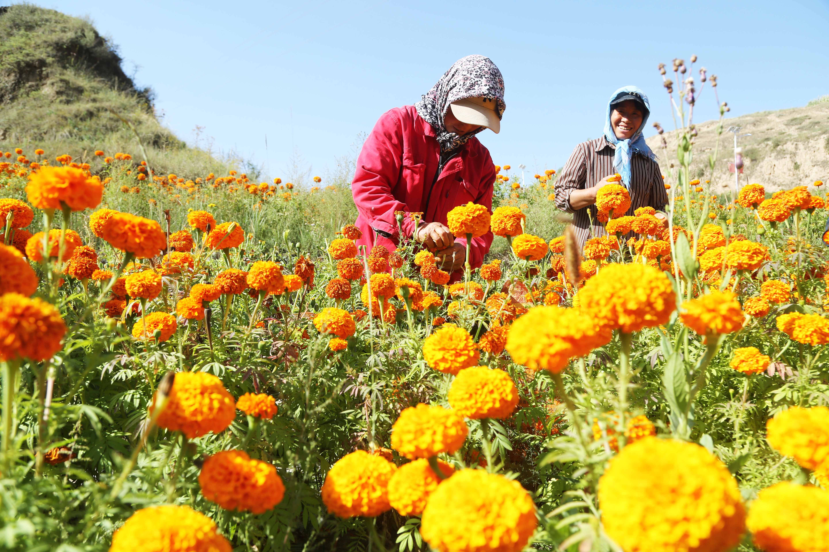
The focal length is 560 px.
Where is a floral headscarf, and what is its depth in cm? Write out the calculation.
Location: (461, 88)
Edge pixels: (432, 127), (492, 61)
Apparent span = √((492 − 432)² + (127 − 61)²) = 89 px
True span ≈ 29.1 cm
Distance from the camera = focal length × true span / apparent span = 560 × 29.1 / 89 = 183.1 cm
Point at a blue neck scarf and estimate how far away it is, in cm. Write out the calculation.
Location: (631, 141)
Edge pixels: (627, 187), (629, 86)
Apparent span = √((629 − 627)² + (187 − 86)²) = 101 px
True span ≈ 38.3 cm
Distance from the camera = focal length × true span / apparent span = 560 × 38.3 / 101 = 212.4 cm
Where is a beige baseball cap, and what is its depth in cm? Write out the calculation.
Location: (477, 112)
Edge pixels: (449, 104), (500, 119)
Apparent span = √((500 − 449)² + (119 − 104)²) = 53 px
True span ≈ 16.8 cm
Distance from the camera = focal length × true span / apparent span = 560 × 16.8 / 53 = 177.5 cm
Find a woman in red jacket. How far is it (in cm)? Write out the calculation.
Location: (433, 163)
Edge pixels: (393, 249), (481, 55)
Apparent span = √((481 − 393)² + (249 − 55)²) = 213 px
True span ≈ 74.7 cm
Distance from the camera = focal length × true span / apparent span = 560 × 74.7 / 213 = 196.4 cm
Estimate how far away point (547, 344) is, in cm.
72.2
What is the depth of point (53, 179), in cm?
78.8
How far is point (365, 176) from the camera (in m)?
1.928
